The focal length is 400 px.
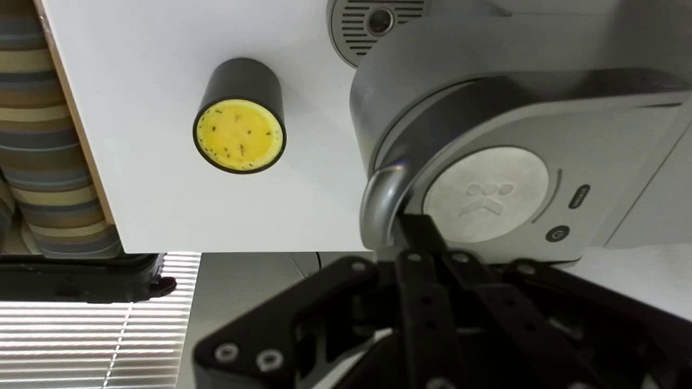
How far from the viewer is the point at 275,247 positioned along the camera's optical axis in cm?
65.1

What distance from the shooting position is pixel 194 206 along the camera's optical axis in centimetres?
57.1

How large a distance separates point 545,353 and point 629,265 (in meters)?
0.727

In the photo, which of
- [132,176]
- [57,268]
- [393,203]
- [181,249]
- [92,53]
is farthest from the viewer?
[57,268]

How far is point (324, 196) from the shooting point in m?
0.590

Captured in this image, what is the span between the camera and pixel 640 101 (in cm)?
16.5

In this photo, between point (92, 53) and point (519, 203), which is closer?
point (519, 203)

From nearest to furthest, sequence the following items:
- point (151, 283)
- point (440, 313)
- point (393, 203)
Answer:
point (440, 313), point (393, 203), point (151, 283)

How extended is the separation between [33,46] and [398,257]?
54.6 centimetres

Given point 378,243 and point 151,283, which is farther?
point 151,283

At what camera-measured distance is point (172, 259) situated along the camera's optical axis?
45.25 inches

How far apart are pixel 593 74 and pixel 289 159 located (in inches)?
16.10

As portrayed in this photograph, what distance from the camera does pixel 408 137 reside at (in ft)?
0.560

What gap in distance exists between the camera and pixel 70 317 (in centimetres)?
99.6

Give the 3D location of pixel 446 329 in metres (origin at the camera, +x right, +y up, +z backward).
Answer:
(0.022, -0.029, -0.087)

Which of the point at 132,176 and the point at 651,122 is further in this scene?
the point at 132,176

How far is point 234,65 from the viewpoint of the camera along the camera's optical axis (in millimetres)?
425

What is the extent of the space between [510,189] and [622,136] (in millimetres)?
54

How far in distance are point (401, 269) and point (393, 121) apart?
8.4 cm

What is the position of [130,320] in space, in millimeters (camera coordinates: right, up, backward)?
(-553, -318, -1015)

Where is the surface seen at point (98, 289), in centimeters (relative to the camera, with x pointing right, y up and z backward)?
(-60.2, -22.6, -96.6)

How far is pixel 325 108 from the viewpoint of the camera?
1.619ft

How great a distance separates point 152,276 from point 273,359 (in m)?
1.058
